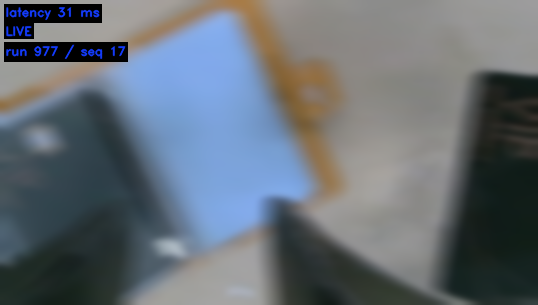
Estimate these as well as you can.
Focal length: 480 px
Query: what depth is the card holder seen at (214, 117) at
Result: 207 mm
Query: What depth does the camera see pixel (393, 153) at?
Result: 260 mm
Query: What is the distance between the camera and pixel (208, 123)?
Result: 206 mm
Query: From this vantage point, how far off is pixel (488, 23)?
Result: 274 mm
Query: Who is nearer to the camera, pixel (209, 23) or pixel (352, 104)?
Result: pixel (209, 23)
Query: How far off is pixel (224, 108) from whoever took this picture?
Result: 207 mm
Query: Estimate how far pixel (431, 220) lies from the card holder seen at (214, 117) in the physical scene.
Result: 140 mm
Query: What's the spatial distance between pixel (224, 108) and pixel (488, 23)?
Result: 164 mm
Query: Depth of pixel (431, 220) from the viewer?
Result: 274 mm
